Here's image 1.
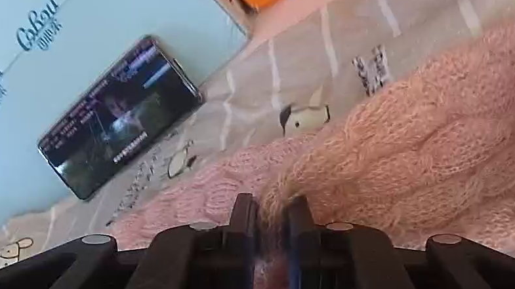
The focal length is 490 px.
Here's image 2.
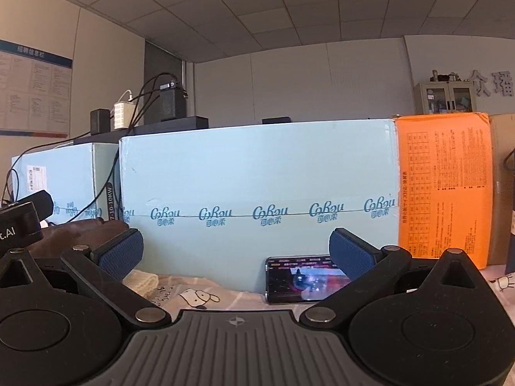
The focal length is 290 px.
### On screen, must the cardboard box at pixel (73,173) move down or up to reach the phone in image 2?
Down

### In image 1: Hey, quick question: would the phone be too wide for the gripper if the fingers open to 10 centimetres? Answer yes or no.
No

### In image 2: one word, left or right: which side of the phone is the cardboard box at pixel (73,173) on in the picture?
Left

